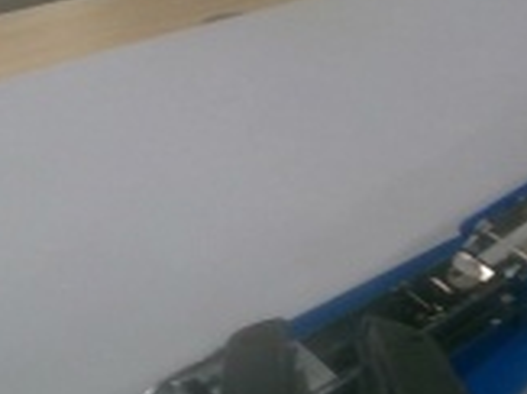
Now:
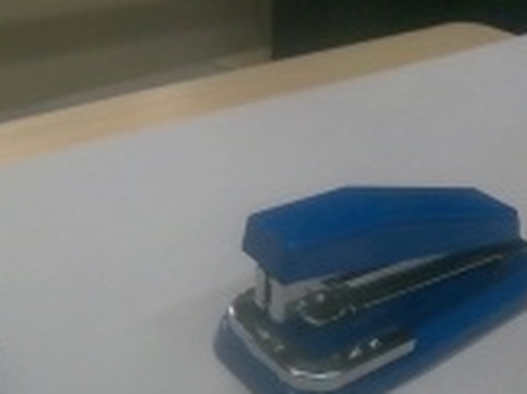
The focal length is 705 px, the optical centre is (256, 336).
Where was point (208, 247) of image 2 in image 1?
[104, 277]
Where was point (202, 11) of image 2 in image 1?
out of view
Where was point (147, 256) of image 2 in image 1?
[11, 298]
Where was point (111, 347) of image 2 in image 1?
out of view
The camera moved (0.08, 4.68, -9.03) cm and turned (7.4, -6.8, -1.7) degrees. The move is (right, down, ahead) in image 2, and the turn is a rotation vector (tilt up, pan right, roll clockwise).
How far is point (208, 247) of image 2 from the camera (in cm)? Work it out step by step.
In image 1: (104, 277)
Lens distortion: small
Corrected for the turn = (104, 277) rotated by (-7.4, 6.8, 1.7) degrees = (191, 365)
Parallax in y = 365 - 247 = 118 px
Pixels from centre = 365 - 336 = 29 px
Depth = (focal length · move down - pixels from centre · move ahead) / parallax = (705 · 4.68 - 29 · (-9.03)) / 118 = (3299.4 - (-261.87)) / 118 = 3561.27 / 118 = 30.2 cm
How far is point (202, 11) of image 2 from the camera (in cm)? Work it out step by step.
In image 1: out of view, so can't triangulate
Estimated depth ≈ 157.6 cm
